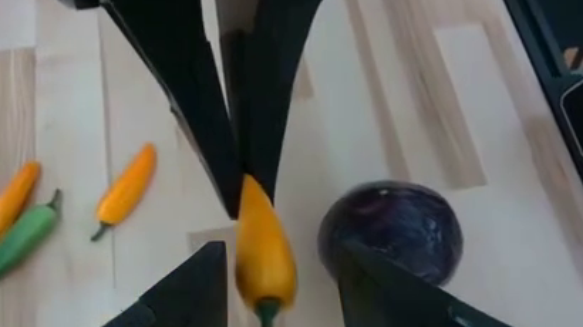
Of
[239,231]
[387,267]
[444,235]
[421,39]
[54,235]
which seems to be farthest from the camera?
[421,39]

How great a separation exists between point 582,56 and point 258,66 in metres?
0.28

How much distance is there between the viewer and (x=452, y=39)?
320 mm

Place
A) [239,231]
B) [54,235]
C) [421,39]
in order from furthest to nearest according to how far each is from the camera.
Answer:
[421,39] > [54,235] > [239,231]

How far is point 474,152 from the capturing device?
289mm

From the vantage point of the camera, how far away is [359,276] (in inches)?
3.58

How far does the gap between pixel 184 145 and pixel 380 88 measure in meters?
0.13

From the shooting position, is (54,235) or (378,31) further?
(378,31)

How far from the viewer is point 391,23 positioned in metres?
0.32

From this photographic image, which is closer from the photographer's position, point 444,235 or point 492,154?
point 444,235

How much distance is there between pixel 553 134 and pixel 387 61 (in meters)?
0.11

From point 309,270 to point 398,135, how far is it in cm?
10.0

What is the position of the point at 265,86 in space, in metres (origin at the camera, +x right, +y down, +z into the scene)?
(-0.007, -0.020, 0.120)

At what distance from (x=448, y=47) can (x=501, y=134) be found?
2.62 inches

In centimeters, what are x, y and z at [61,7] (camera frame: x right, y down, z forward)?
(-16.0, -10.9, 30.9)

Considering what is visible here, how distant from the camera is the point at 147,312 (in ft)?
0.23

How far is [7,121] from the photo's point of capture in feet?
0.90

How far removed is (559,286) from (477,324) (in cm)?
23.0

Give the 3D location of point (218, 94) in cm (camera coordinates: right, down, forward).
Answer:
(-1.9, -1.7, 11.5)

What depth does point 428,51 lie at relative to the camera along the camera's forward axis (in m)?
0.32

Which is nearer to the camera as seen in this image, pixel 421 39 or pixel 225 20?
pixel 225 20

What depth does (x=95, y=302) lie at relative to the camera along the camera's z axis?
238mm

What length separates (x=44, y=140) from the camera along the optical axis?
0.888 ft
